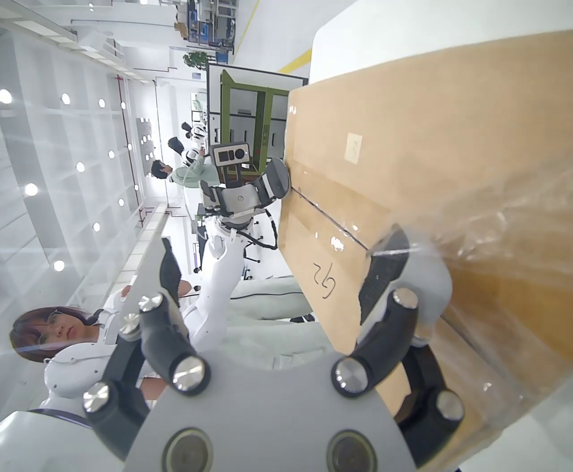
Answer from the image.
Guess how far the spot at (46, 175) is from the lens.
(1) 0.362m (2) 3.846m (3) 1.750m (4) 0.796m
2
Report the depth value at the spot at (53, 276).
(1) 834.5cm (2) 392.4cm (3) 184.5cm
2
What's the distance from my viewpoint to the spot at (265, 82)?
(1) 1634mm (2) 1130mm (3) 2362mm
1
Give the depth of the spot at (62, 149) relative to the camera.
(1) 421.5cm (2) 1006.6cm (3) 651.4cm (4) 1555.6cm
1
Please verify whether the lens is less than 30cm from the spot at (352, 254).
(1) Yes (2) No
1
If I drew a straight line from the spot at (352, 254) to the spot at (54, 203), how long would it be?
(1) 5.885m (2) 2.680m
1
